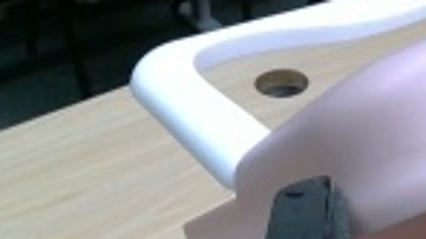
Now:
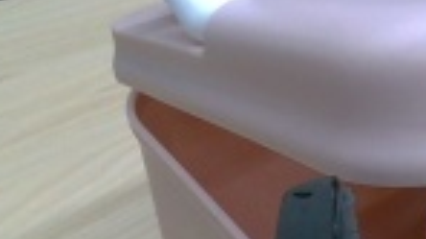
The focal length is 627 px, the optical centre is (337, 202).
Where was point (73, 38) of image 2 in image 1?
[133, 151]
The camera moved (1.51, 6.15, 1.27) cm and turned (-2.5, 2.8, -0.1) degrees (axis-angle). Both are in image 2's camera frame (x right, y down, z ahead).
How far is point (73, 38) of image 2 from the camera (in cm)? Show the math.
Same point in image 1: (133, 151)
Lens distortion: small
With the camera's turn undone = (133, 151) rotated by (2.5, -2.8, 0.1) degrees = (98, 122)
Disparity in y = 122 − 38 = 84 px
Pixels from centre = 122 − 202 = -80 px
Depth = (focal length × move down − pixels from centre × move ahead) ÷ disparity = (627 × 6.15 − (-80) × 1.27) ÷ 84 = (3856.05 − (-101.6)) ÷ 84 = 3957.65 ÷ 84 = 47.1 cm
